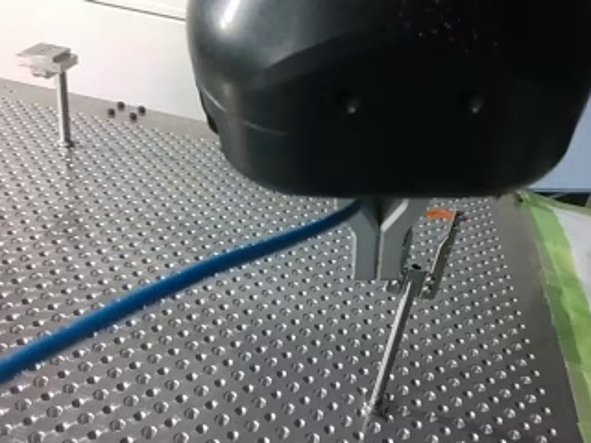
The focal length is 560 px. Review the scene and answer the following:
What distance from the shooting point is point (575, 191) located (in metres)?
0.760

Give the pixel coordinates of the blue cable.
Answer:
(150, 299)

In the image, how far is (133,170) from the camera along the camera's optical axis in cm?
65.0

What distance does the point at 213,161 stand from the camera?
69.9 cm

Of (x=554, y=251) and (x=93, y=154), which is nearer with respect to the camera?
(x=554, y=251)

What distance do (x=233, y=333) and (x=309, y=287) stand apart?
0.308 feet

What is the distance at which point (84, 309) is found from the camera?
1.444 feet

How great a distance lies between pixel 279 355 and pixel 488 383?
6.55 inches

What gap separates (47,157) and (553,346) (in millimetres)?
557

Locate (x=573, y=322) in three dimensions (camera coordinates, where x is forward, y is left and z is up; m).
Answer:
(0.513, -0.262, -0.095)

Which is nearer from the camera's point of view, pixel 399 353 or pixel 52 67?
pixel 399 353

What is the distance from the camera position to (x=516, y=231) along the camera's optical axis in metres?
0.658

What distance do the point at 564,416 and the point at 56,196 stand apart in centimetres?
50.0

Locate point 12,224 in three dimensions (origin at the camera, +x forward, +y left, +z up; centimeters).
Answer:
(52.6, 25.4, -0.3)

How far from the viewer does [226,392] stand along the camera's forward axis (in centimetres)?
38.7

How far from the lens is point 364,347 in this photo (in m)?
0.442

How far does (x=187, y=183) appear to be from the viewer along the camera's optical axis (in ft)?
2.104

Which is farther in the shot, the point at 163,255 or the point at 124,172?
the point at 124,172
